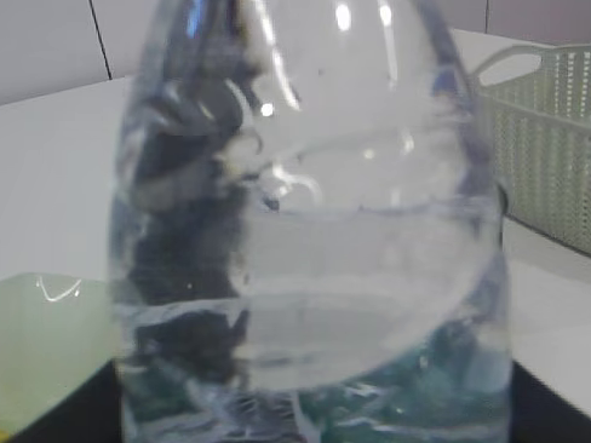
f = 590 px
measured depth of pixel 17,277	333mm
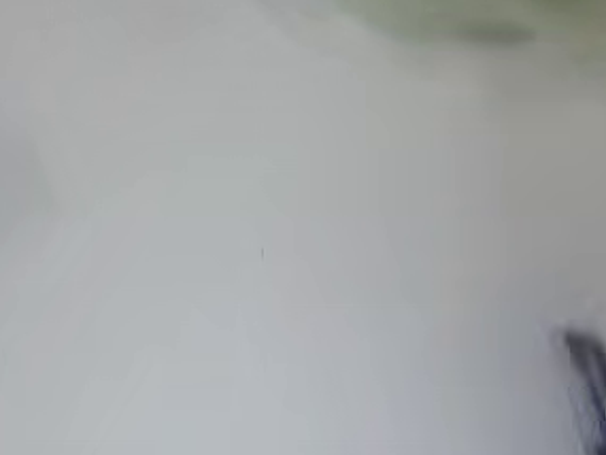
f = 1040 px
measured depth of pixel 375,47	350mm
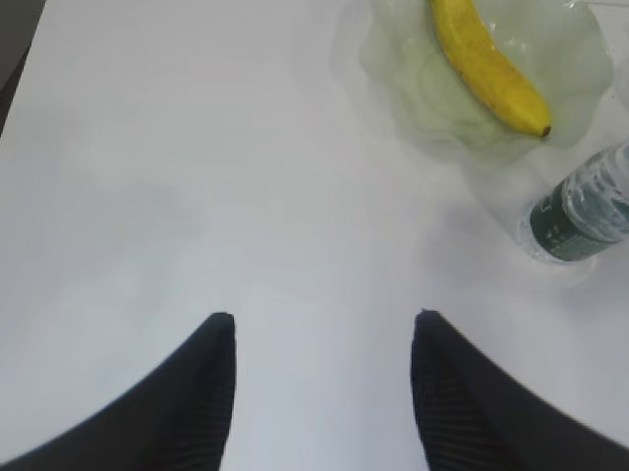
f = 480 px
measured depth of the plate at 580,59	435mm
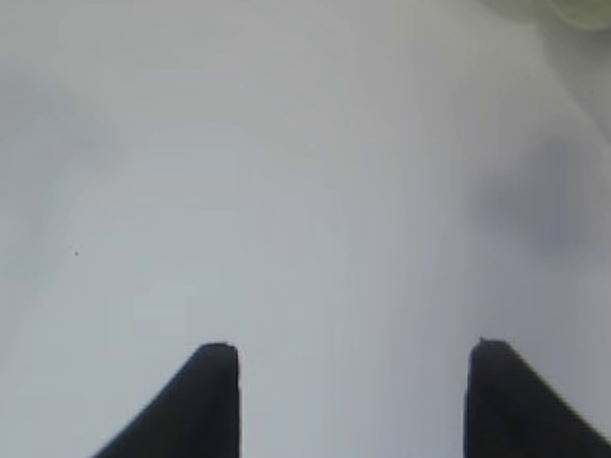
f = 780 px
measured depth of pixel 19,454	381mm
